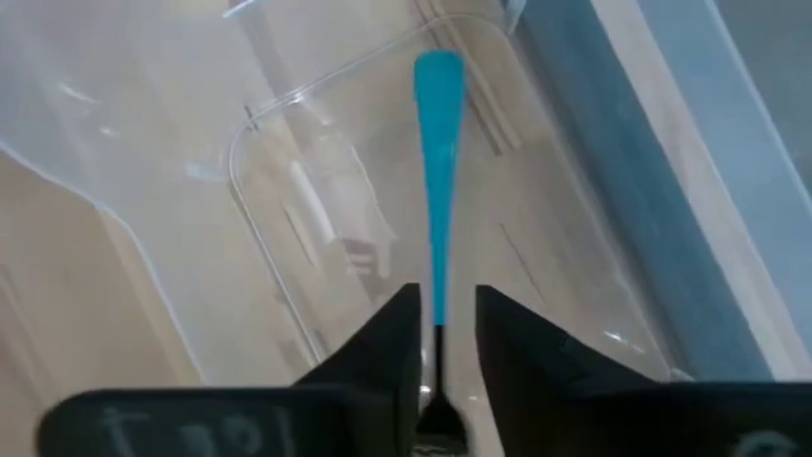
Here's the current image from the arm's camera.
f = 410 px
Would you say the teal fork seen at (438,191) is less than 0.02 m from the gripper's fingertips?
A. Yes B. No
B. No

